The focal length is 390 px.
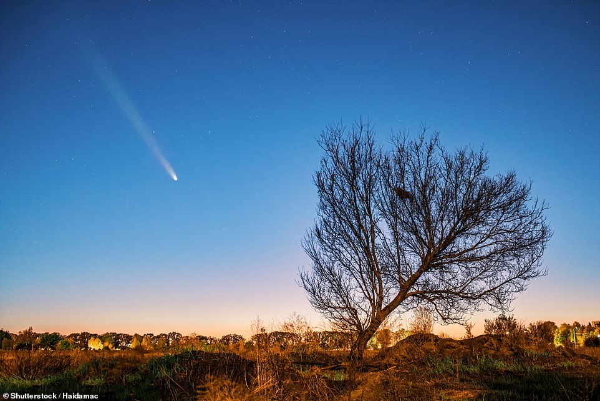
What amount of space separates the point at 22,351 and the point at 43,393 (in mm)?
3403

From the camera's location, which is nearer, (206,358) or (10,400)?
(10,400)

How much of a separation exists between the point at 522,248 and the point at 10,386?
43.9 feet

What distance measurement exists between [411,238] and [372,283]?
1836 millimetres

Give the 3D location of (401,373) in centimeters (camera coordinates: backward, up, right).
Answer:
(-1012, -444, 261)

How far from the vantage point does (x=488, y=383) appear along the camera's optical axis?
28.9 ft

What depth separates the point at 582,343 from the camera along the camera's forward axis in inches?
931

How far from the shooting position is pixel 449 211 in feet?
39.0

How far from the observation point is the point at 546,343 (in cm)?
1659

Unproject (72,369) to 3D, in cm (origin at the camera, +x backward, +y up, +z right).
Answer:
(-930, -399, -538)

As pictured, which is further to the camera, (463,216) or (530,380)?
(463,216)

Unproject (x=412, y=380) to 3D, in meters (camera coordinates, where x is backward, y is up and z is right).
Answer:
(-9.42, -4.32, 2.70)

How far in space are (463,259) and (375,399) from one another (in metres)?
5.64

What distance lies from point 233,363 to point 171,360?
156 cm

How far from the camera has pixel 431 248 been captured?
38.8ft

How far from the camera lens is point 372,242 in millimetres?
12133

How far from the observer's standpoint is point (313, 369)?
9758 mm

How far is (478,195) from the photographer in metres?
11.9

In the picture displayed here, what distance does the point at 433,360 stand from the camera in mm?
12641

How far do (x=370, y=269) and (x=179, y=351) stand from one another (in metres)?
5.84

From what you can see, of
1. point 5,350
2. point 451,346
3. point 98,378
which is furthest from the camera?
point 451,346

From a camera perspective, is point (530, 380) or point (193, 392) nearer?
point (193, 392)

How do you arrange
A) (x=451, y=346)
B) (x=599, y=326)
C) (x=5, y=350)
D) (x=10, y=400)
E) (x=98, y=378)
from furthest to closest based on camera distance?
(x=599, y=326)
(x=451, y=346)
(x=5, y=350)
(x=98, y=378)
(x=10, y=400)
